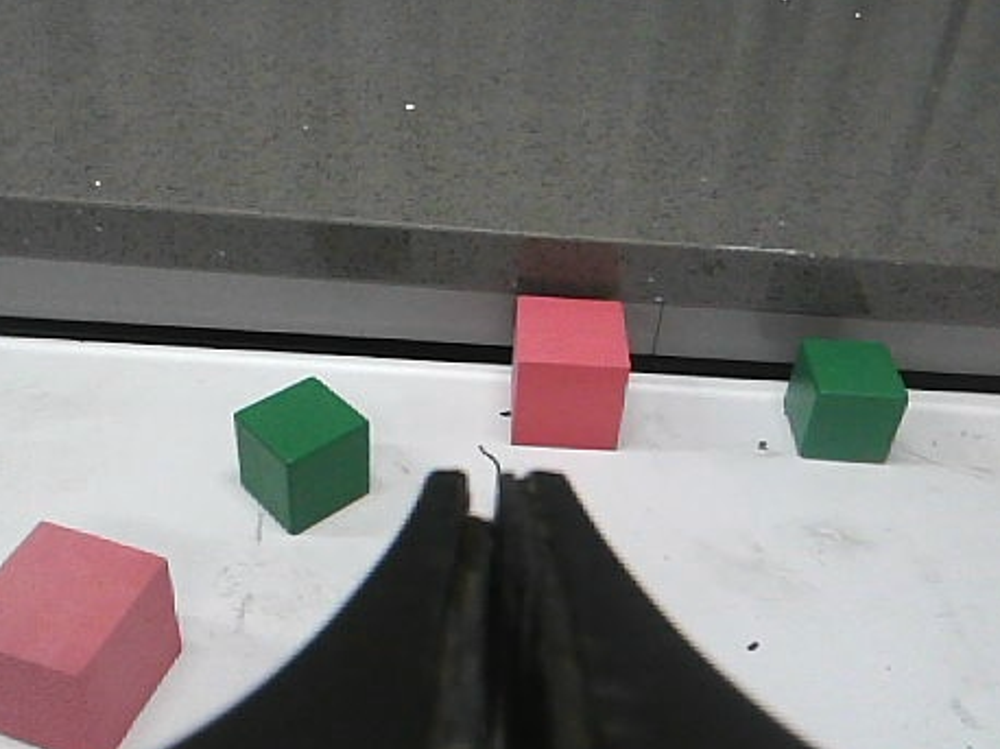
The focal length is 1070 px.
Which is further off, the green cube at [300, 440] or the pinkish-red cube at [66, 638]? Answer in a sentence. Of the pair the green cube at [300, 440] and the pinkish-red cube at [66, 638], the one farther out is the green cube.
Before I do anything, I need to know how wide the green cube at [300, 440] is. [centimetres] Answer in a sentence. From the image, the width of the green cube at [300, 440] is estimated at 7.0 cm.
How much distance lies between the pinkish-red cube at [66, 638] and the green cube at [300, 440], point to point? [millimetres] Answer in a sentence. A straight line from the pinkish-red cube at [66, 638] to the green cube at [300, 440] would be 142 mm long.
